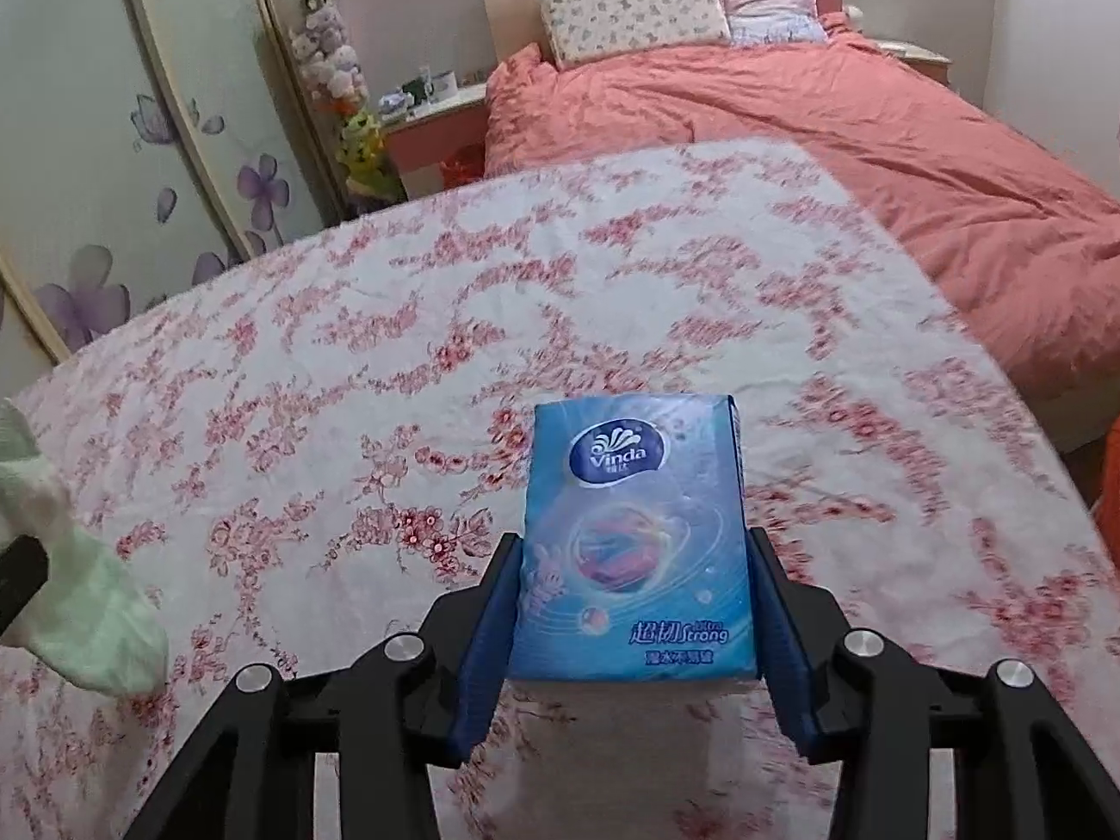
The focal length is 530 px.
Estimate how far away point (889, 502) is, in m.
0.16
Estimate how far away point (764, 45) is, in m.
1.58
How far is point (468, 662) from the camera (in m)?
0.07
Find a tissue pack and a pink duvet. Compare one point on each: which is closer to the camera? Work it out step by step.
Tissue pack: pixel (634, 546), depth ≈ 9.9 cm
Pink duvet: pixel (1069, 286), depth ≈ 58.2 cm
Compare the depths: 9.9 < 58.2
Answer: tissue pack
